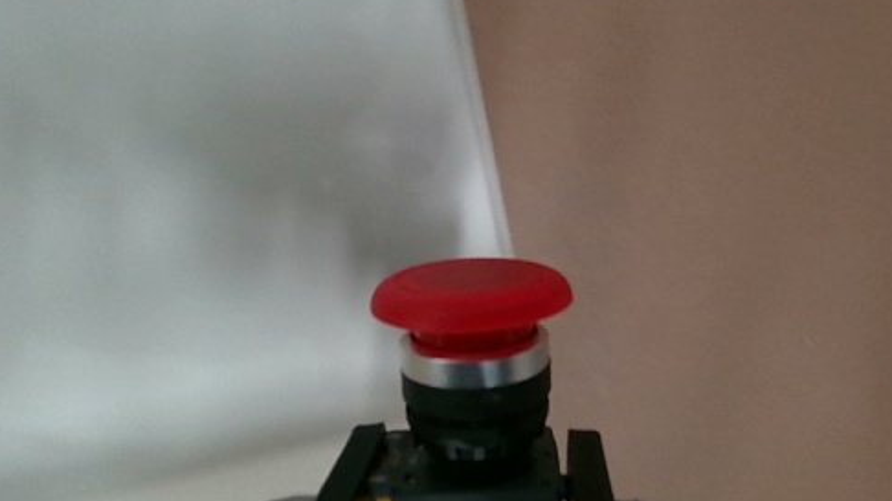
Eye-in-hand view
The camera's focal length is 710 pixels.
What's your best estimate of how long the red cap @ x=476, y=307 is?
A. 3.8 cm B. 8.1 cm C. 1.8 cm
A

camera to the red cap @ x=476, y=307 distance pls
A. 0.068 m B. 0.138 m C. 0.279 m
B

